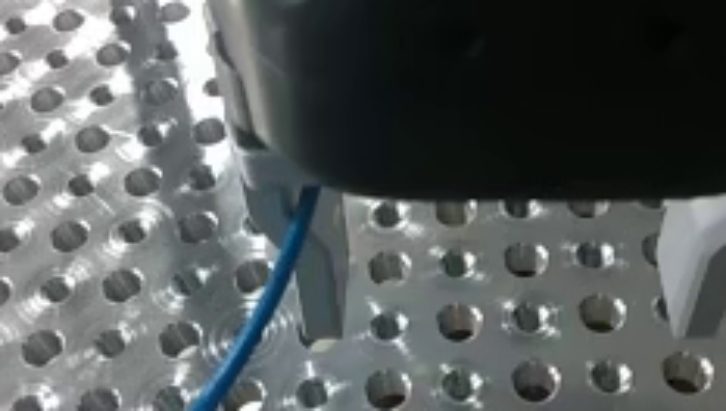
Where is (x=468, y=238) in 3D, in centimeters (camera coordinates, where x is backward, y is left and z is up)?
(-19.8, -2.2, -0.7)

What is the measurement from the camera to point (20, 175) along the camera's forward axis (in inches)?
9.00

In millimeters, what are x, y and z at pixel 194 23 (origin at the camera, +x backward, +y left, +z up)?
(-253, 43, 46)

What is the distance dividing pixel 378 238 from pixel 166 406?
5.5 cm

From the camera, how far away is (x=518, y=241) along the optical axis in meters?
0.196

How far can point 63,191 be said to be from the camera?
0.735ft

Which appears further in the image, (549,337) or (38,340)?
(38,340)

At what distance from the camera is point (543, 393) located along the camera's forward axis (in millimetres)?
181

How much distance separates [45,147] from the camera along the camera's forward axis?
0.766 ft

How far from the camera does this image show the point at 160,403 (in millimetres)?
186

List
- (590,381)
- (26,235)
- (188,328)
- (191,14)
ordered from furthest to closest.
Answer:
(191,14), (26,235), (188,328), (590,381)

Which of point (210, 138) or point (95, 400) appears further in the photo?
point (210, 138)

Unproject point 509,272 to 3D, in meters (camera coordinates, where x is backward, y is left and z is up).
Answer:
(-0.192, -0.030, -0.014)

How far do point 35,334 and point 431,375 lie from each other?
0.083m

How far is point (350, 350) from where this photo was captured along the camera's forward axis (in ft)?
0.610

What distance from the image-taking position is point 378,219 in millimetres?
206

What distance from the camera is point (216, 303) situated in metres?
0.198

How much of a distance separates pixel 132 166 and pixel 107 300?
0.120 ft

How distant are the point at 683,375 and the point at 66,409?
0.394ft

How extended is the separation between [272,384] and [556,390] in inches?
2.16

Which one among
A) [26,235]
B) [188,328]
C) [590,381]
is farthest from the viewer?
[26,235]

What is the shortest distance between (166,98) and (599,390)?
5.09 inches

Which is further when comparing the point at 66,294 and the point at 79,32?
the point at 79,32
